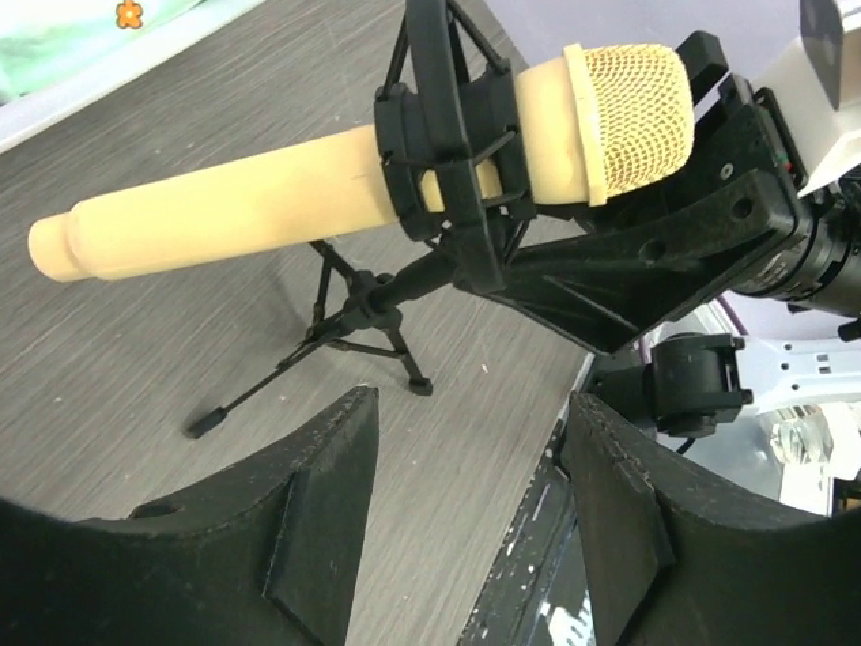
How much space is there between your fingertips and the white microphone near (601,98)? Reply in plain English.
Straight-line range from the fingertips to the white microphone near (601,98): 0.089m.
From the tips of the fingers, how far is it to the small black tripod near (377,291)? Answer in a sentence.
From the fingertips, the distance to the small black tripod near (377,291) comes to 0.183m.
